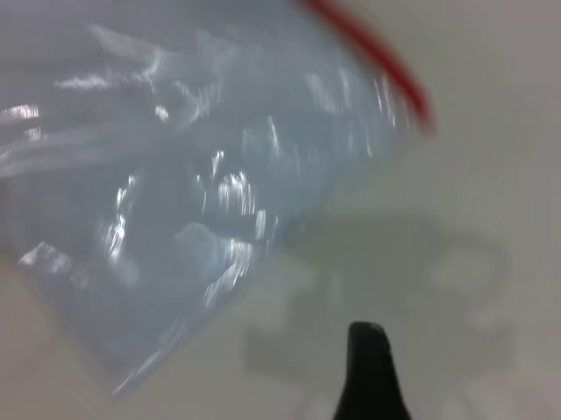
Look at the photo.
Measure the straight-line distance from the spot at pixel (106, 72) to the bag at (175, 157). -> ~2.6 inches
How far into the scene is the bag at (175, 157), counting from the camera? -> ~12.7 inches
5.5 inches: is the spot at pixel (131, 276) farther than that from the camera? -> yes
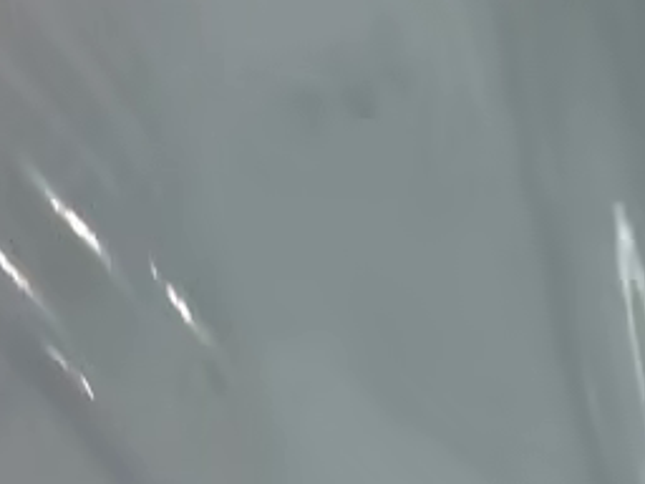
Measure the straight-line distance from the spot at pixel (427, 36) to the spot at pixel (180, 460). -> ~2.9 inches
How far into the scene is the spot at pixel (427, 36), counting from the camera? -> ~9.0 inches
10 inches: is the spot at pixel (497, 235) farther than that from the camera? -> no
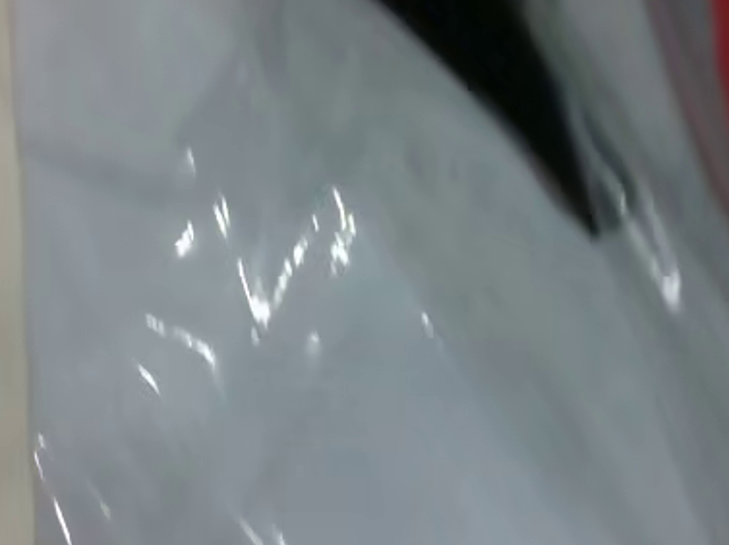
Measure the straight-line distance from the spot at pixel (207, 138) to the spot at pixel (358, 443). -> ~3.6 inches
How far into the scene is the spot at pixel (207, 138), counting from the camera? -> ~12.2 inches
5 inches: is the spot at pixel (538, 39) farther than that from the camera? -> yes
